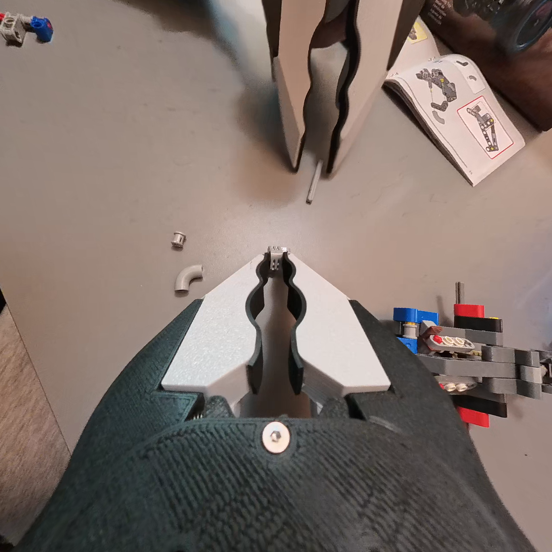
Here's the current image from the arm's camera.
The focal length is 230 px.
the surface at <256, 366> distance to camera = 7 cm
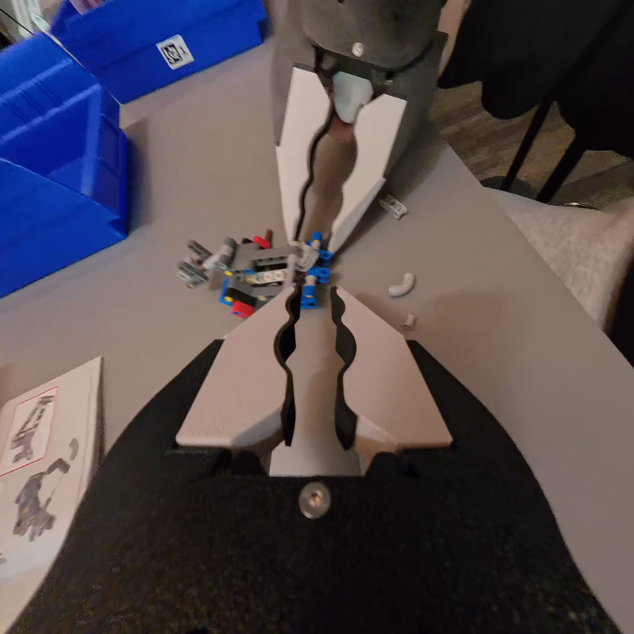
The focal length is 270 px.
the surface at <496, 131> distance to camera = 110 cm
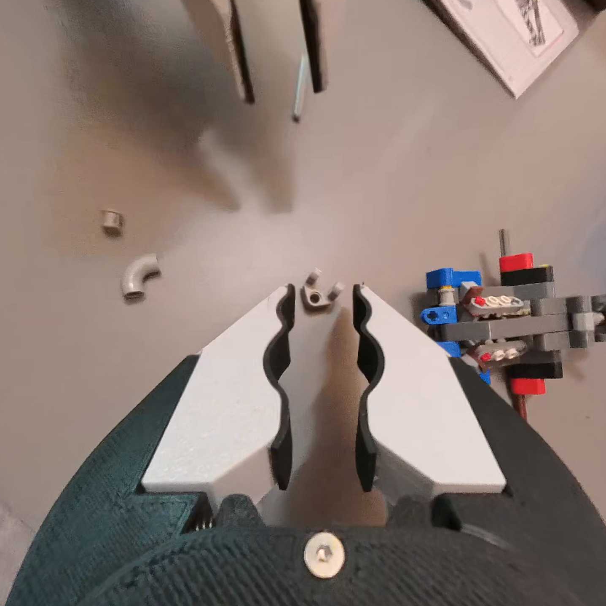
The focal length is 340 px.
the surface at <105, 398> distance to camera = 14 cm
